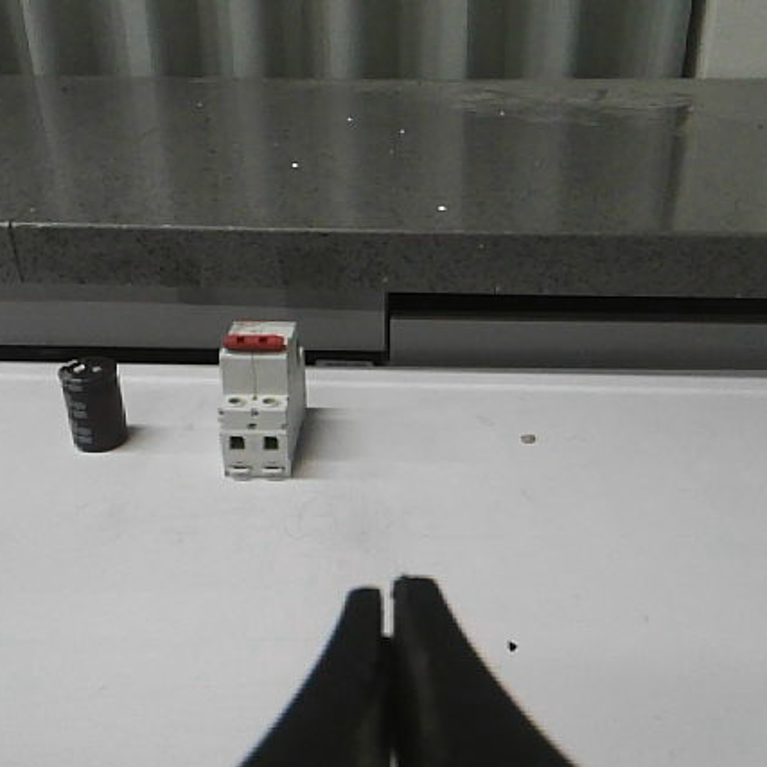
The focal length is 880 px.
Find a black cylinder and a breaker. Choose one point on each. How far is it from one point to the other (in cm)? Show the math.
Black cylinder: at (92, 394), depth ≈ 47.8 cm
Breaker: at (259, 358), depth ≈ 45.2 cm
Gap across the image ≈ 9.5 cm
Depth gap = 47.8 − 45.2 = 2.6 cm
Total distance = √(gap across the image² + depth gap²) = √(9.5² + 2.6²) = 9.8 cm
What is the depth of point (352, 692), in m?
0.09
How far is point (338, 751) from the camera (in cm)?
7.5
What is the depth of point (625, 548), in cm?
41.5
